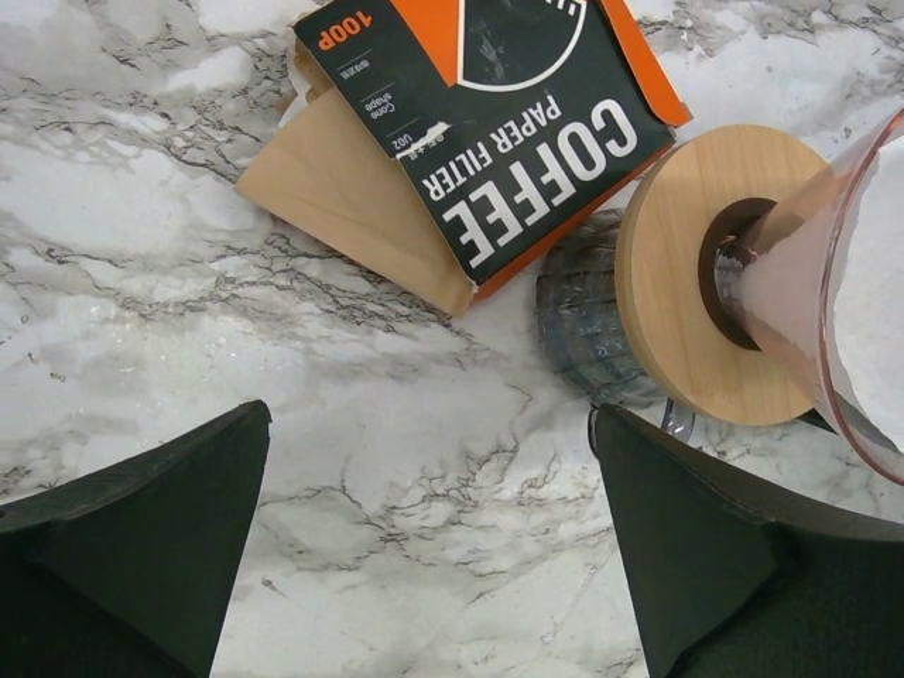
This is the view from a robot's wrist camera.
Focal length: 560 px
Robot, how far forward along the gripper's axis is the round wooden disc from your fingertips?
a) 2 cm b) 4 cm c) 1 cm
Answer: b
What lateral correction lines the TCP up with the round wooden disc?
a) 11 cm to the left b) 11 cm to the right
Answer: b
